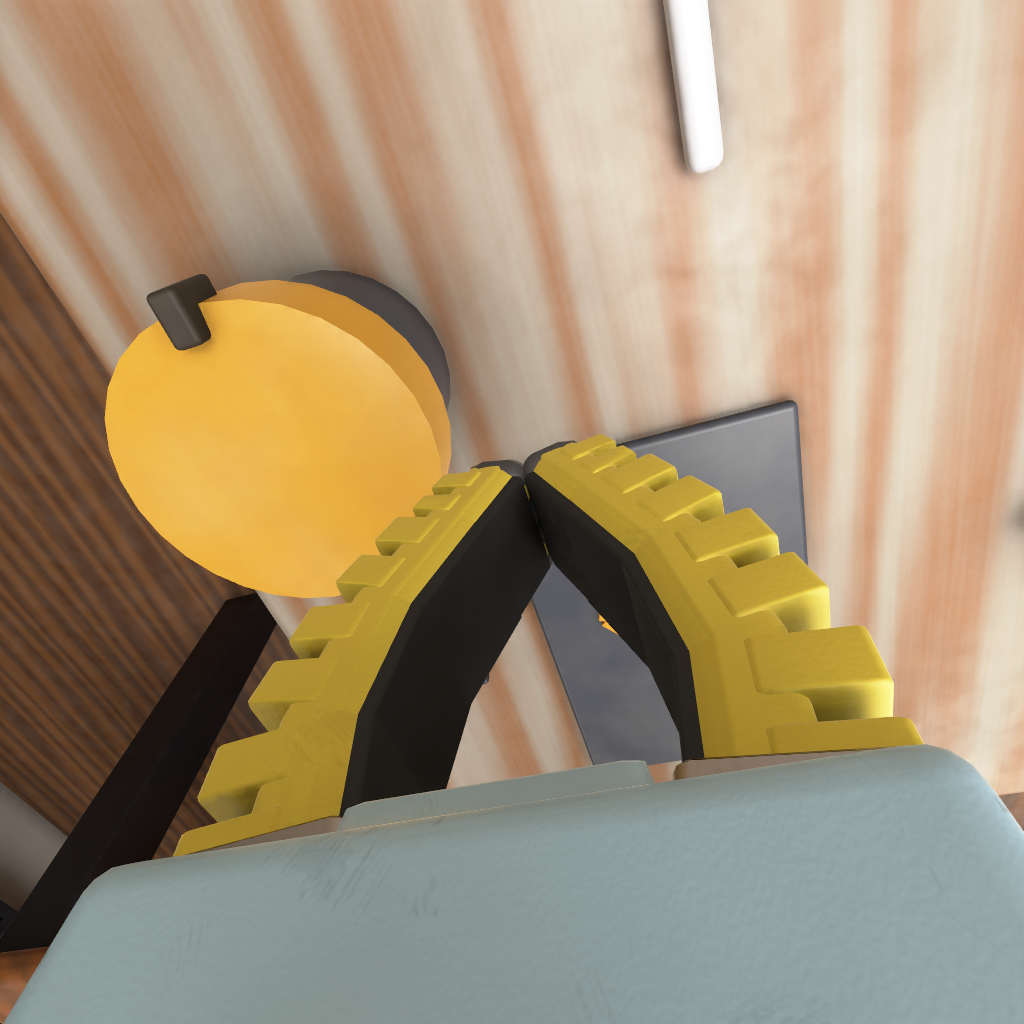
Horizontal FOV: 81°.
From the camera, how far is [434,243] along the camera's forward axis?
264mm

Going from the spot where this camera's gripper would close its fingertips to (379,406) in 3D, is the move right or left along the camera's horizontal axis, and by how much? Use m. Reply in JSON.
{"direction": "left", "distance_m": 0.051}

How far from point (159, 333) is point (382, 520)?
3.70 inches

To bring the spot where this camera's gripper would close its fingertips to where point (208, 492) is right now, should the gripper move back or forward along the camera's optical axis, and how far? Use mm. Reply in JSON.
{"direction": "forward", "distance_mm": 80}

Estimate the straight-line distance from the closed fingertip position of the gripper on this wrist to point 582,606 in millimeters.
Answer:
230

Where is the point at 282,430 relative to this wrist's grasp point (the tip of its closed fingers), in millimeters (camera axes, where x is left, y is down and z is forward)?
(85, -28, 66)

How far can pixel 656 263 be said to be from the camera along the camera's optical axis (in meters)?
0.266

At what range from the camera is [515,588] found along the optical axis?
0.418ft

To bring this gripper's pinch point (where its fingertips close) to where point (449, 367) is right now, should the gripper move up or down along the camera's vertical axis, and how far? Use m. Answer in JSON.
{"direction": "up", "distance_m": 0.070}

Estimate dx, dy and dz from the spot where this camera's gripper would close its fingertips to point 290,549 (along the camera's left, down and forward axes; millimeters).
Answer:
(92, 15, 93)

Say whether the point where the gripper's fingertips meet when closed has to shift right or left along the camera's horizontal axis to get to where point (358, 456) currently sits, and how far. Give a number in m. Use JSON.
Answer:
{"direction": "left", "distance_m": 0.060}

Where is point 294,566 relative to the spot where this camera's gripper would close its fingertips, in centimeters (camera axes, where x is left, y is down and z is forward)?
(9.2, 2.2, 9.7)

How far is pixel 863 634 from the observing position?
66 mm

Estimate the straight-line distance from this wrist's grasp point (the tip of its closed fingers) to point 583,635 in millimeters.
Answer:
248

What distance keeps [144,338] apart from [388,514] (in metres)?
0.097

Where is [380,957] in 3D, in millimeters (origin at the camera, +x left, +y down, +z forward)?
(9, 32, 43)

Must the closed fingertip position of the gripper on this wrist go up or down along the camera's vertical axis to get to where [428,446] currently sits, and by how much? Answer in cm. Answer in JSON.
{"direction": "up", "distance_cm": 2.3}

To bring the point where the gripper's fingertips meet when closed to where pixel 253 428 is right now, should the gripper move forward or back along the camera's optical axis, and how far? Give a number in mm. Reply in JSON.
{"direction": "forward", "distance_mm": 66}

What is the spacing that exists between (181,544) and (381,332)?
0.116 metres

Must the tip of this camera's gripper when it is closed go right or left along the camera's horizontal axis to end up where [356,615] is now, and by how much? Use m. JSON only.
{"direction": "left", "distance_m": 0.032}
